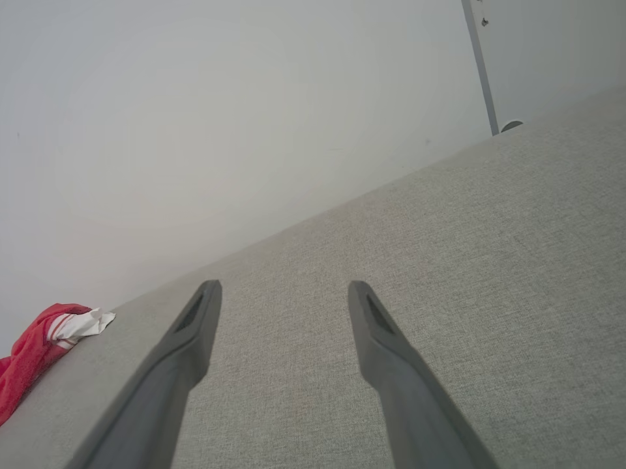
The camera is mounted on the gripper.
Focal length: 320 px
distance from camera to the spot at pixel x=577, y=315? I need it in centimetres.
18.7 cm.
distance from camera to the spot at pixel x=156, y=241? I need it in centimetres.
68.0 cm.
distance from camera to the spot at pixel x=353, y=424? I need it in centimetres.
19.3 cm.
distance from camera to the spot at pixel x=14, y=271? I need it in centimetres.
71.8 cm.
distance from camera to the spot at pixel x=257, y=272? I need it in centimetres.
37.5 cm.
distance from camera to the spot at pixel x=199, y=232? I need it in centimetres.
67.0 cm.
